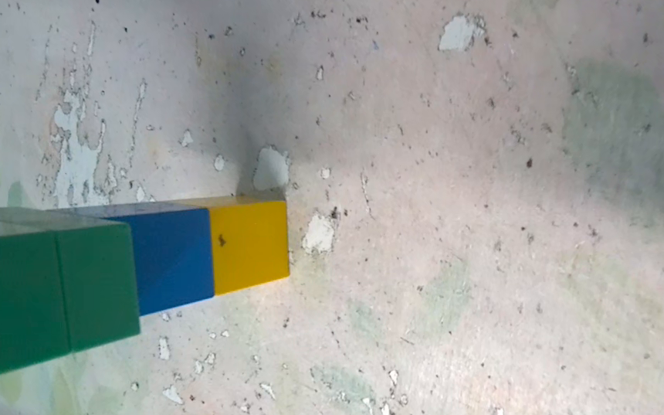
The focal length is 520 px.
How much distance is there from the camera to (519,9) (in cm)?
16.4

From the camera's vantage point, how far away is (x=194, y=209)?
205 millimetres

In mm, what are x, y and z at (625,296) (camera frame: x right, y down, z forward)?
(91, 26, 147)

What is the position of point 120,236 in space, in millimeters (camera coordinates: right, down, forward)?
(-58, 9, 169)

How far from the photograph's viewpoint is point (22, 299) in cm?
15.3

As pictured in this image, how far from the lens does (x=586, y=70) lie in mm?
151

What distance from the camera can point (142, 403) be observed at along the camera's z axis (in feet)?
1.07

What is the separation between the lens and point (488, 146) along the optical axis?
174mm

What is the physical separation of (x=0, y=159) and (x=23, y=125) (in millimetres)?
39

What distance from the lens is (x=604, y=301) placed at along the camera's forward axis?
0.15m

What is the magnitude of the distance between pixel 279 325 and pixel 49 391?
0.764ft

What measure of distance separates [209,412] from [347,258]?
128 millimetres

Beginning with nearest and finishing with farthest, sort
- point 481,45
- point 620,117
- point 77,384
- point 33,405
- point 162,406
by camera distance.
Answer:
point 620,117, point 481,45, point 162,406, point 77,384, point 33,405

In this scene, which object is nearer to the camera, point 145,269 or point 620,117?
point 620,117

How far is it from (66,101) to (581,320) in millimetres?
299

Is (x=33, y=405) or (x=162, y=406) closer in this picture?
(x=162, y=406)

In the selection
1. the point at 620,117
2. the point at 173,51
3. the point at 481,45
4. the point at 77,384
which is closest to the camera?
the point at 620,117

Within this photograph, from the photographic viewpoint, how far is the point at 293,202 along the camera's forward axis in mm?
235

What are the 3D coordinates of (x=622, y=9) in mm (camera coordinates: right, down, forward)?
(85, -54, 144)

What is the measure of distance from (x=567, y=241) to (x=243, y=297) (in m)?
0.16

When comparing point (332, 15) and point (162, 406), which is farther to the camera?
point (162, 406)

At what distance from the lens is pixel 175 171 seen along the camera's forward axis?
0.930 feet

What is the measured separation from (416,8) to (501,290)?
0.10 meters
